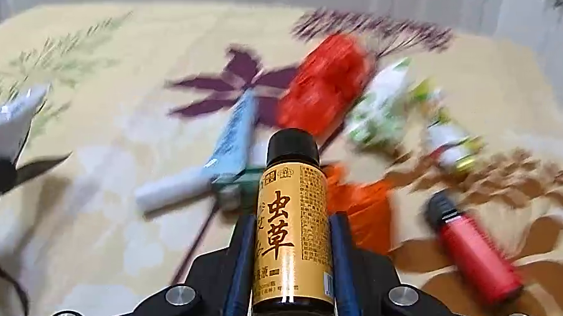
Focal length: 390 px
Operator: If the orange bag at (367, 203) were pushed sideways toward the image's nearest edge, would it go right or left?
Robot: right
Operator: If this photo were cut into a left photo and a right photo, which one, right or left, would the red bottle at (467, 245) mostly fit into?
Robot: right
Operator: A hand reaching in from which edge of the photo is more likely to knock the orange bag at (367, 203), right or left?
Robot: right
